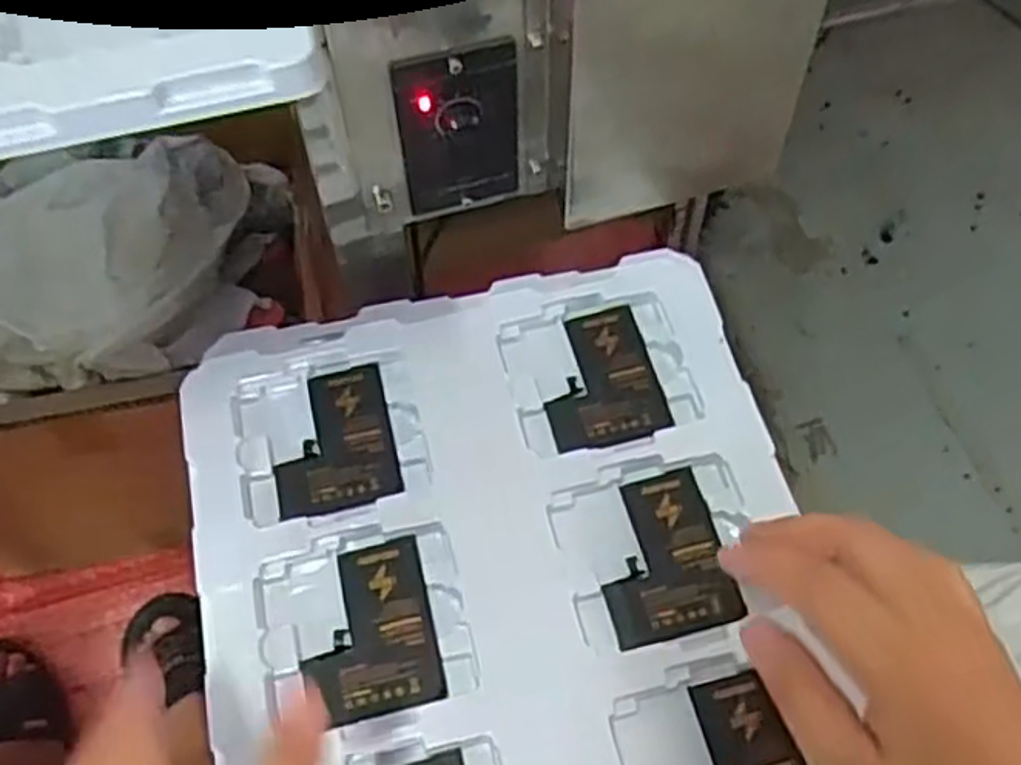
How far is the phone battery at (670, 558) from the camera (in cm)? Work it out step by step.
Endpoints: (637, 481), (685, 636)
Physical size ~ 7.6 cm
Size in the image = sqrt((685 - 637)**2 + (636 - 481)**2) = 162 px
Focal length ~ 950 px
Distance from the camera = focal length * physical size / size in the image = 950 * 7.6 / 162 = 44.6 cm
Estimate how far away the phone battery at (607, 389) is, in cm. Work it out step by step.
Endpoints: (579, 316), (619, 444)
Physical size ~ 6.9 cm
Size in the image = sqrt((619 - 579)**2 + (444 - 316)**2) = 134 px
Distance from the camera = focal length * physical size / size in the image = 950 * 6.9 / 134 = 48.9 cm
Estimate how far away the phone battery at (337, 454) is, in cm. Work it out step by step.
Endpoints: (316, 376), (344, 510)
Physical size ~ 6.9 cm
Size in the image = sqrt((344 - 316)**2 + (510 - 376)**2) = 137 px
Distance from the camera = focal length * physical size / size in the image = 950 * 6.9 / 137 = 47.8 cm
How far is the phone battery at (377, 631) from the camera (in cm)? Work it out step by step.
Endpoints: (347, 552), (383, 716)
Physical size ~ 7.5 cm
Size in the image = sqrt((383 - 347)**2 + (716 - 552)**2) = 168 px
Distance from the camera = focal length * physical size / size in the image = 950 * 7.5 / 168 = 42.4 cm
